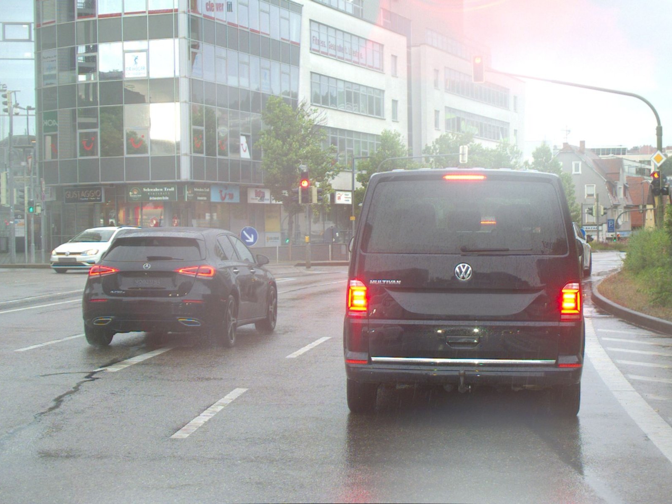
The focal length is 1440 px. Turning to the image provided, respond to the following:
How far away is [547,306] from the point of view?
10.6 m

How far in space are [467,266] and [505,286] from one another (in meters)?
0.31

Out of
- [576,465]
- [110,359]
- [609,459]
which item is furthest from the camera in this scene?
[110,359]

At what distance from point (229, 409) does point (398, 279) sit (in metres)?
2.02

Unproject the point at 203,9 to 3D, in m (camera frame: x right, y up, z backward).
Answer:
(-7.38, 13.39, -79.79)

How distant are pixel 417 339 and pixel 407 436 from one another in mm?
723

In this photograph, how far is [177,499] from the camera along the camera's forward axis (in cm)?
817

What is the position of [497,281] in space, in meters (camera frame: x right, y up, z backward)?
(1.19, -0.21, -10.65)

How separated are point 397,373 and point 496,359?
2.43 ft

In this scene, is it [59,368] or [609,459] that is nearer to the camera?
[609,459]

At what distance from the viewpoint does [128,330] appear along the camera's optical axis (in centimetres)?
1665

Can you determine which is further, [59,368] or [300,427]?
[59,368]

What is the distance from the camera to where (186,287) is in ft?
54.1

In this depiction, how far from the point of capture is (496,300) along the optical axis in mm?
10627

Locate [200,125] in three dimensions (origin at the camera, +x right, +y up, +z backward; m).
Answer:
(-7.46, 6.91, -79.36)

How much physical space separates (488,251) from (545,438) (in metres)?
1.42

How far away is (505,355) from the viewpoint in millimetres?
10612

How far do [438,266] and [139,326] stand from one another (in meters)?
6.68

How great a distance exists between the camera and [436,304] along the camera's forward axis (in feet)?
33.9

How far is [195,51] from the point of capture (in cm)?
7923

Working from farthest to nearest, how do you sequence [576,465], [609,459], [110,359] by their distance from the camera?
1. [110,359]
2. [576,465]
3. [609,459]

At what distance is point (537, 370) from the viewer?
10.6m

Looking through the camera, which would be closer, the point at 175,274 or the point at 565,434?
the point at 565,434
